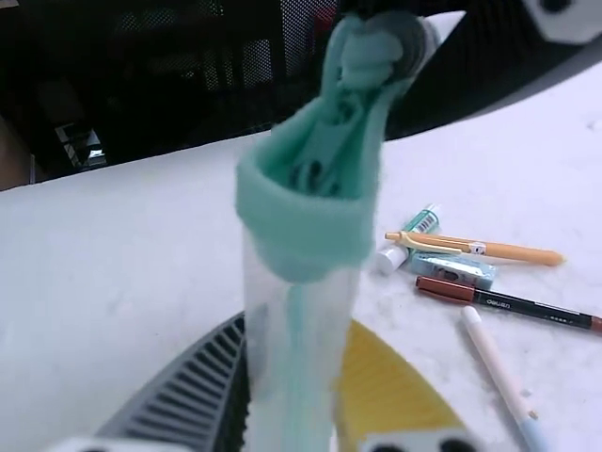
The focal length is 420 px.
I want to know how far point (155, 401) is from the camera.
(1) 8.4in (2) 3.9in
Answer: (2)
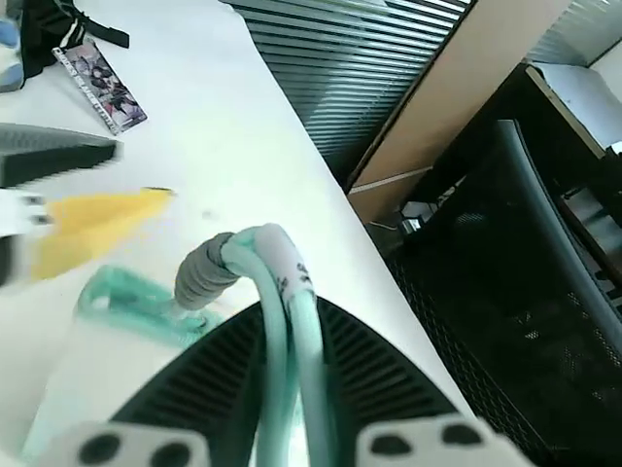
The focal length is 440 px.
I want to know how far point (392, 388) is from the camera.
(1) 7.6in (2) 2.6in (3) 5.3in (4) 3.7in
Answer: (4)
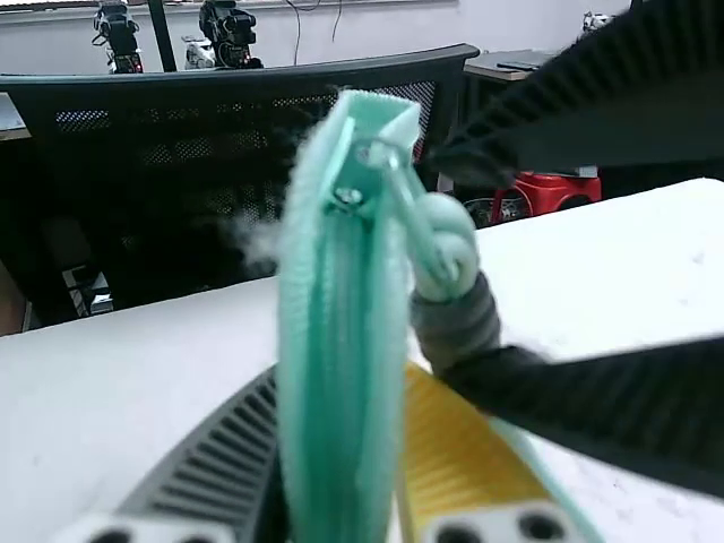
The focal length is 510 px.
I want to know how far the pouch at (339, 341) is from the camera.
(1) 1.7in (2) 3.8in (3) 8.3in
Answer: (2)
